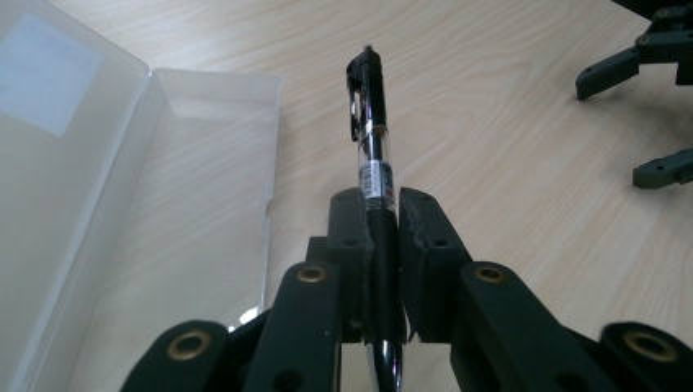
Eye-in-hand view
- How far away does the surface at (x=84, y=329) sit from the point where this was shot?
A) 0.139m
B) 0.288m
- A
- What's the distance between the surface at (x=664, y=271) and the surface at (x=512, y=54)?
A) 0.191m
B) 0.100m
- A
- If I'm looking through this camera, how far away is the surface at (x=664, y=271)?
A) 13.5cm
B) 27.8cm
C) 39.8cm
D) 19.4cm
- D
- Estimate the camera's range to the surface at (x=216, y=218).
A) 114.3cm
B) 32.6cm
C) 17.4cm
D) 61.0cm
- C
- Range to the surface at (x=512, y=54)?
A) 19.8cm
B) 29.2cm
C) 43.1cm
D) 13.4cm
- B
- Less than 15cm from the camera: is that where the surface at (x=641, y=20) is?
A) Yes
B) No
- B
